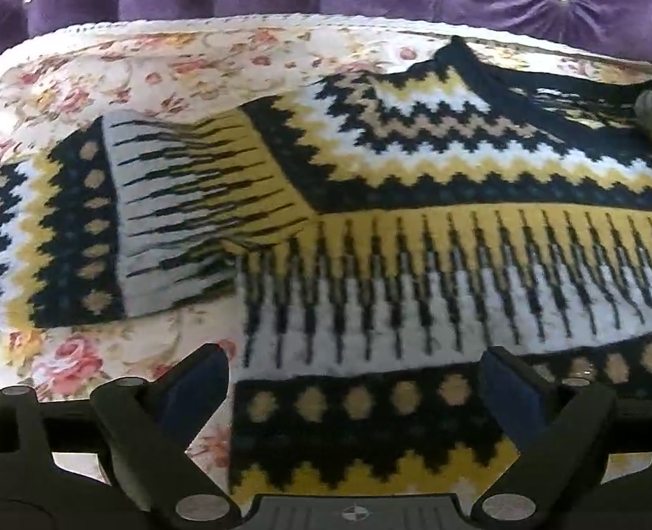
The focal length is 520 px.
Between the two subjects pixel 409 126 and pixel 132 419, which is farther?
pixel 409 126

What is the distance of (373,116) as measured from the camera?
0.273m

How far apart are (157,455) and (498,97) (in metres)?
0.287

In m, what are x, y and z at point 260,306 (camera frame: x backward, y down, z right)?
(-0.192, 0.015, -0.024)

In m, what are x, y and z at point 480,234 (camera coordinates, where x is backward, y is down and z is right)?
(-0.220, -0.013, 0.067)

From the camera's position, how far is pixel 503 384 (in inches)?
4.71

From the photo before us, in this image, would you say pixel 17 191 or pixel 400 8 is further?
pixel 400 8

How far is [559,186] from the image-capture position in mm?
241

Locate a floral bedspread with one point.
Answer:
[33, 377]

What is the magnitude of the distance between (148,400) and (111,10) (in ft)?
1.360

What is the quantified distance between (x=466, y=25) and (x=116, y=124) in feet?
0.850

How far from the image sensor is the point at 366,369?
0.180 m

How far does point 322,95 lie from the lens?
292 millimetres

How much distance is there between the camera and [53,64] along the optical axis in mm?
349

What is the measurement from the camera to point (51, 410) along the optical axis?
8.7cm

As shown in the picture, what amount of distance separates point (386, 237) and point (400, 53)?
17.4 cm

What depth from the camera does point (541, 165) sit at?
252 mm

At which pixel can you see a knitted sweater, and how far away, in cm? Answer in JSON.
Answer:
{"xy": [500, 203], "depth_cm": 23.4}

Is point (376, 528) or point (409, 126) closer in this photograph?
point (376, 528)
